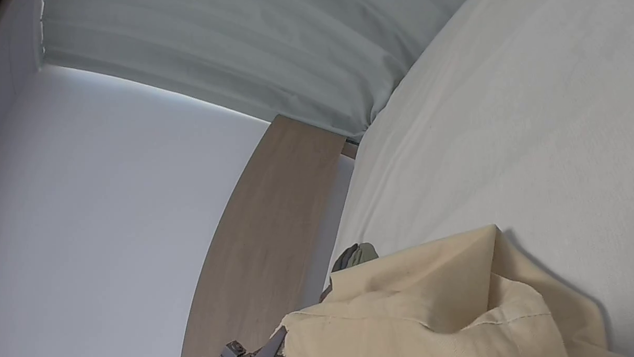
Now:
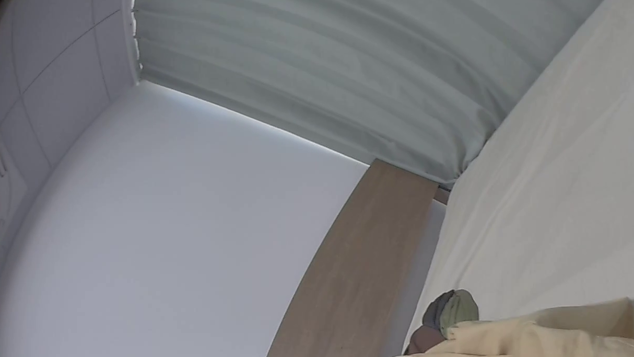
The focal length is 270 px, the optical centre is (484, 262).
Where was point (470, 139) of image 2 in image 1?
[378, 88]
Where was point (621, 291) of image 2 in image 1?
[491, 220]
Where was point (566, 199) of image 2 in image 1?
[455, 137]
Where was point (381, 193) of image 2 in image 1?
[284, 151]
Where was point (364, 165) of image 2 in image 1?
[265, 122]
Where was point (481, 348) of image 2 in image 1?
[350, 293]
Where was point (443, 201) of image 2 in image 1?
[351, 155]
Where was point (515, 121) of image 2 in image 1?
[422, 66]
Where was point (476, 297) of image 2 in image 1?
[377, 248]
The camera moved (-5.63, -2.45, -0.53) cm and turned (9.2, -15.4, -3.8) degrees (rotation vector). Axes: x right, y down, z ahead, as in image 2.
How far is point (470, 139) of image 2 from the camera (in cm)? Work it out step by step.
In image 1: (378, 88)
Lens distortion: too large to triangulate
Depth by eye ≈ 124.4 cm
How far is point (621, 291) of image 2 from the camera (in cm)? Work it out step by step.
In image 1: (491, 220)
Lens distortion: too large to triangulate
Depth by eye ≈ 25.6 cm
